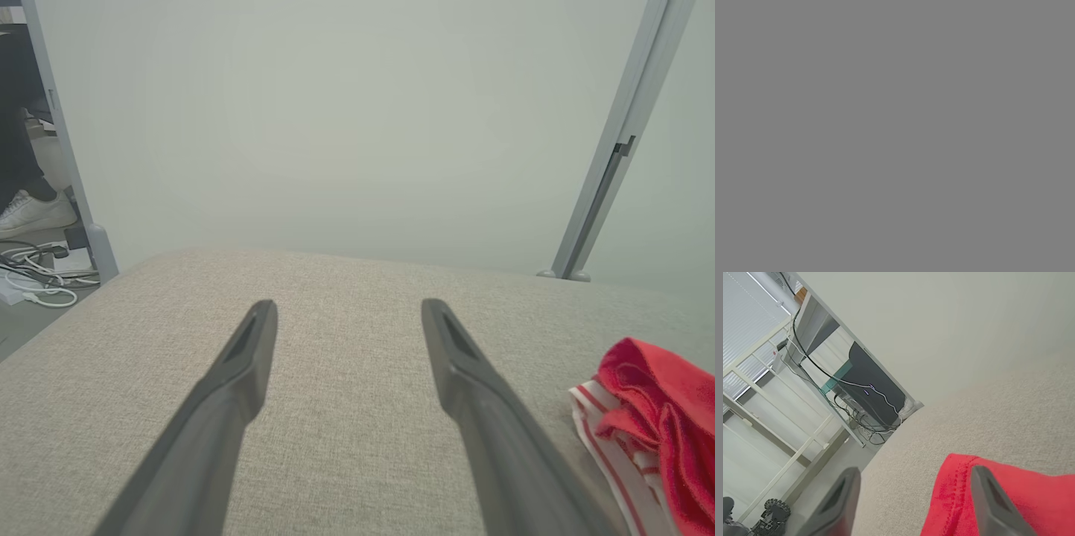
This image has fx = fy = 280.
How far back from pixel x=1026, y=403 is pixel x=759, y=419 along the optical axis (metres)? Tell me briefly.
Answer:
Roughly 2.05 m farther from the camera.
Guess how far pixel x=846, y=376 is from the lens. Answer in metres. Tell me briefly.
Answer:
Looks like 1.54 m.
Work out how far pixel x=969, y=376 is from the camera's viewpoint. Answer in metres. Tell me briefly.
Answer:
The camera is 0.80 m from pixel x=969, y=376.
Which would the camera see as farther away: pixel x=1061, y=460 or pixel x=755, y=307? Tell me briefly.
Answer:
The farther one is pixel x=755, y=307.
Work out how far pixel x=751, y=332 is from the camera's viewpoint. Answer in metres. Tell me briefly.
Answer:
About 2.29 m from the camera.
